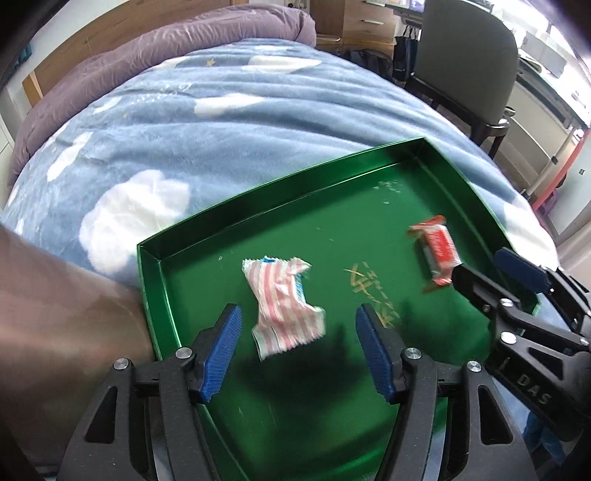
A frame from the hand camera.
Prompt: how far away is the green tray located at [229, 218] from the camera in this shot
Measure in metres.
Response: 0.179

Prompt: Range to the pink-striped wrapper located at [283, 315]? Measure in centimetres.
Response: 13.8

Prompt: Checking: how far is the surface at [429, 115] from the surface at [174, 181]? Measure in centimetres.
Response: 39.0

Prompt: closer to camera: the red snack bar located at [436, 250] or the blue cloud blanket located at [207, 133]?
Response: red snack bar

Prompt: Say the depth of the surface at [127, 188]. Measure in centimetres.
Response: 20.8

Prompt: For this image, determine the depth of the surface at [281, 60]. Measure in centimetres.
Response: 38.4

